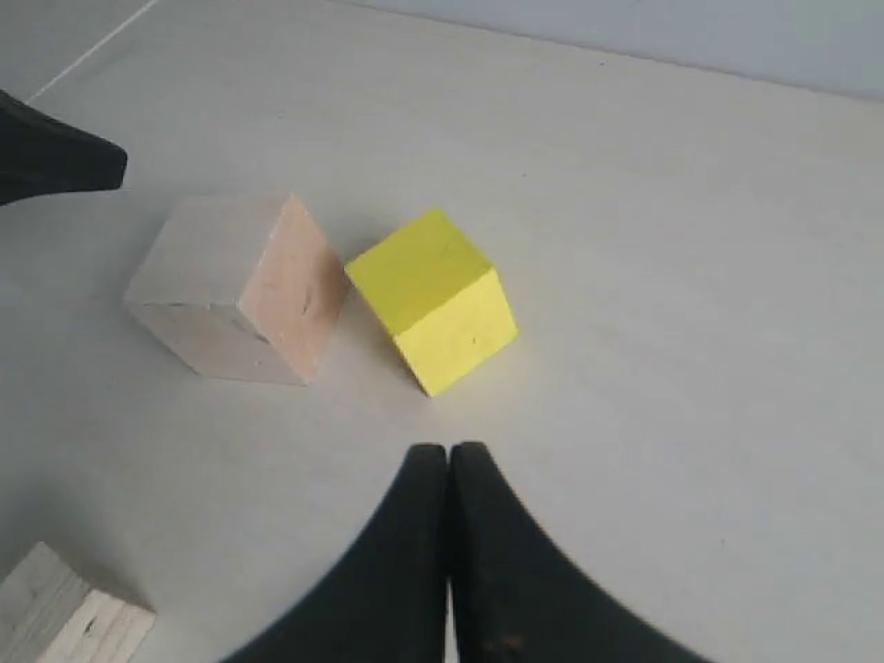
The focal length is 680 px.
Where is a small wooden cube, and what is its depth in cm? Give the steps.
Position in the image: (238, 286)
Endpoints: (152, 251), (336, 318)
Size in the image = sqrt((336 - 152)^2 + (318 - 251)^2) = 196 px
True size ≈ 10.9 cm
Distance from the camera = focal length * true size / size in the image = 680 * 10.9 / 196 = 37.8 cm
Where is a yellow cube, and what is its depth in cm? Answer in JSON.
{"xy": [434, 290], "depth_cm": 32.7}
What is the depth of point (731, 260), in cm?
36.5
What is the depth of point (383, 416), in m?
0.37
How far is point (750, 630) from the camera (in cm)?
26.3
